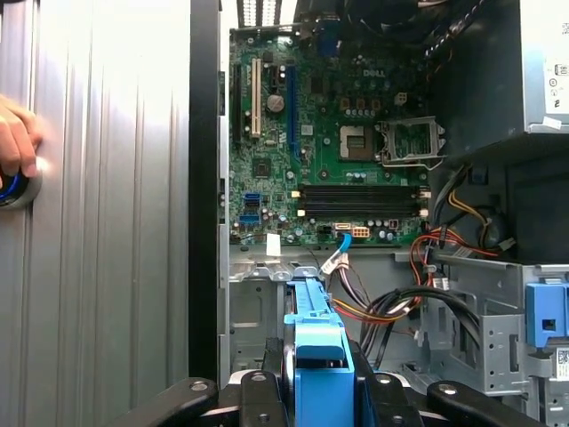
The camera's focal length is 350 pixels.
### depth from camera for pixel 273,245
Depth: 34.6 centimetres.

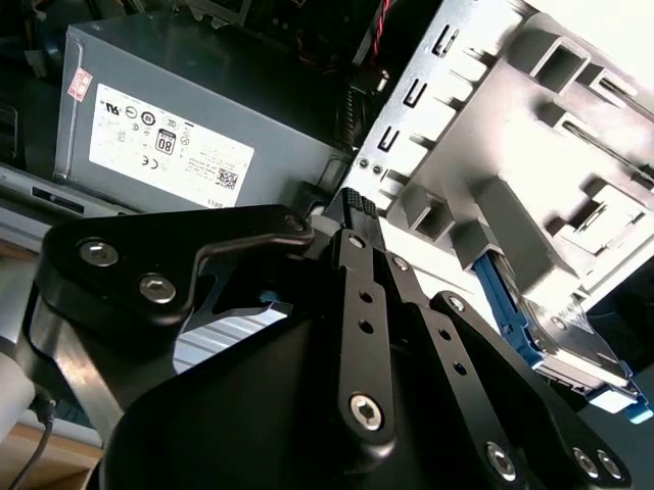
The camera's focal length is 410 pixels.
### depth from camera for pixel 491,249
Depth: 37.0 centimetres.

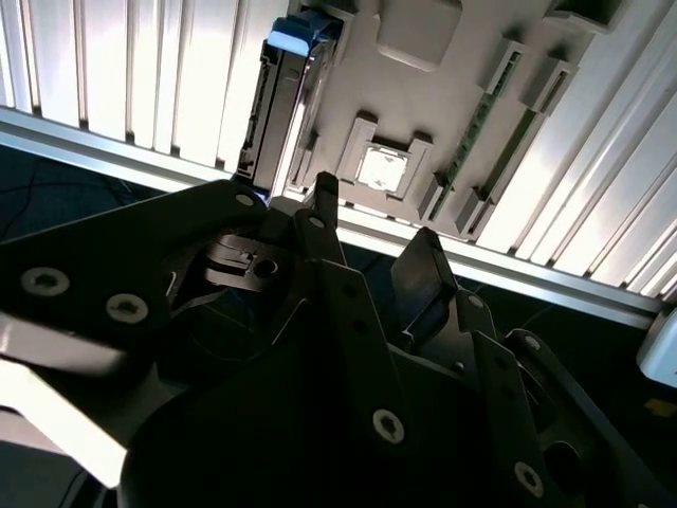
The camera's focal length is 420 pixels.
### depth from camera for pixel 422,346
Depth: 11.7 centimetres.

